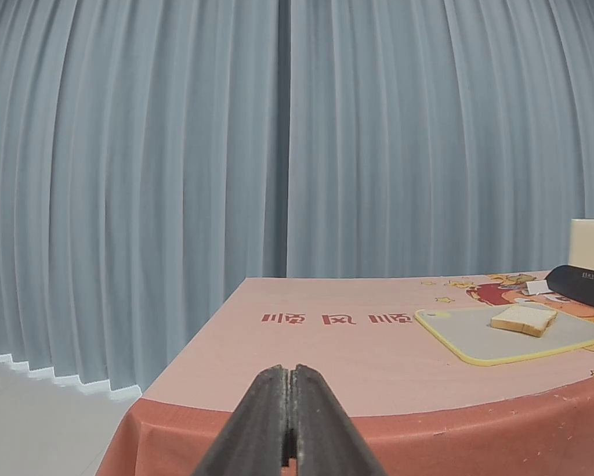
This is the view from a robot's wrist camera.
Query: Work out which of the spot at column 186, row 368 and the spot at column 373, row 225 is closer to the camera. Use a full sentence.
Result: Comparing the spot at column 186, row 368 with the spot at column 373, row 225, the nearer to the camera is the spot at column 186, row 368.
Query: Please determine how far apart the spot at column 300, row 100 and the spot at column 304, row 213 are. (Unit: m) Use a full sentence.
Result: Measured point to point, the spot at column 300, row 100 and the spot at column 304, row 213 are 0.49 meters apart.
Query: For the spot at column 347, row 372 and the spot at column 304, row 213, which is farther from the camera? Use a full sentence.
Result: Seen from the camera, of the spot at column 347, row 372 and the spot at column 304, row 213 the further one is the spot at column 304, row 213.
Query: Tell me the distance from the camera to the spot at column 148, row 336. (Unit: m) Use a full sentence.
Result: In this image, the depth of the spot at column 148, row 336 is roughly 1.31 meters.
